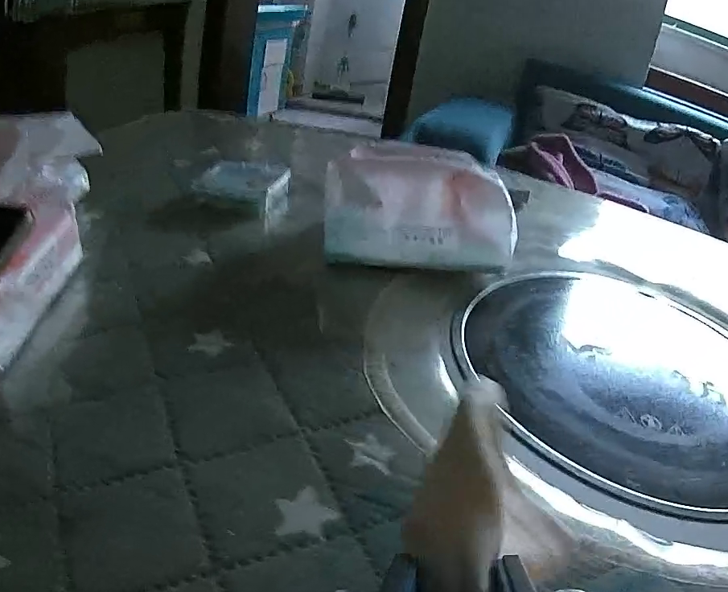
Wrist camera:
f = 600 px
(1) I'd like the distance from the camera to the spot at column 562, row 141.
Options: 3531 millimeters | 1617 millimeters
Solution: 1617 millimeters
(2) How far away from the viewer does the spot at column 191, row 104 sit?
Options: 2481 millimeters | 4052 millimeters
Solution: 2481 millimeters
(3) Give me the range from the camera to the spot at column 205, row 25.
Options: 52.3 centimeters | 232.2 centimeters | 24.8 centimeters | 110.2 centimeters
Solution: 232.2 centimeters
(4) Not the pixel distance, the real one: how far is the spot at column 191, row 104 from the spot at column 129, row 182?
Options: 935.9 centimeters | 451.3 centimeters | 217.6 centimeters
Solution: 217.6 centimeters
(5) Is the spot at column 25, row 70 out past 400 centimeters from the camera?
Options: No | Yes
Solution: No
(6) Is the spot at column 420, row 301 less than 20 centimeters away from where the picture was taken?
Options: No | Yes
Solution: No
